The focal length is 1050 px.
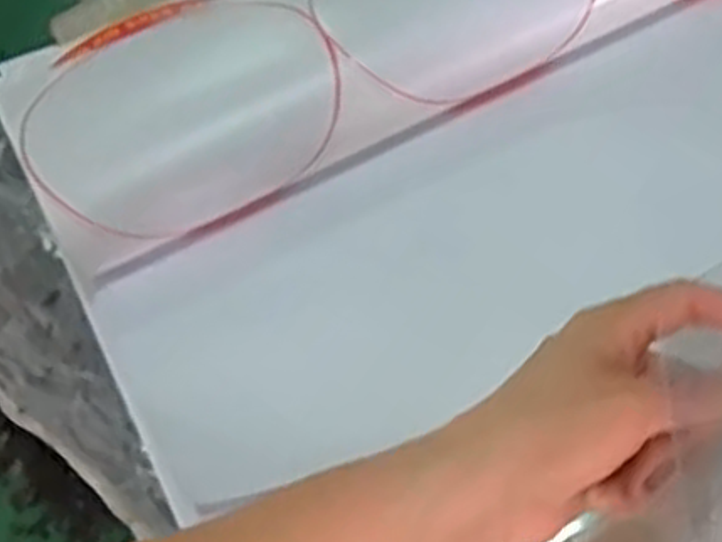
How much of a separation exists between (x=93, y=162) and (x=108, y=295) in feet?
0.207

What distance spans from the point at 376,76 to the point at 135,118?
0.116m

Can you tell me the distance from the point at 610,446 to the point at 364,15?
287mm

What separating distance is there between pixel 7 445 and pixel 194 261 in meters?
0.824

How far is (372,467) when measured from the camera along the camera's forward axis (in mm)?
318

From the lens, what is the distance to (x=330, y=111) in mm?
507

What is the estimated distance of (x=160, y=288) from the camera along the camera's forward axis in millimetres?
502

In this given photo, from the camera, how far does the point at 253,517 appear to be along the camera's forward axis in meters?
0.319

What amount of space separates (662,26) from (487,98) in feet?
0.336

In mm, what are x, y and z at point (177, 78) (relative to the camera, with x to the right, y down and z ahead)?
(-87, -93, 530)

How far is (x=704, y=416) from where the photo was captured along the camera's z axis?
32.4 centimetres

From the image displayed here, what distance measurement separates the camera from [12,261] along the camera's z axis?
116.0 cm

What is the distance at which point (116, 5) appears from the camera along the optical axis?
23.08 inches

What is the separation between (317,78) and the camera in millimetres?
513

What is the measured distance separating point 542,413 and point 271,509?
0.281 ft

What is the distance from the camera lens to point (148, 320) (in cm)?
49.8

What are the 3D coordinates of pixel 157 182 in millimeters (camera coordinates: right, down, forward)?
(-94, -41, 515)

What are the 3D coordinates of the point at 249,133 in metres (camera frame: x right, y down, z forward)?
(-0.051, -0.065, 0.515)
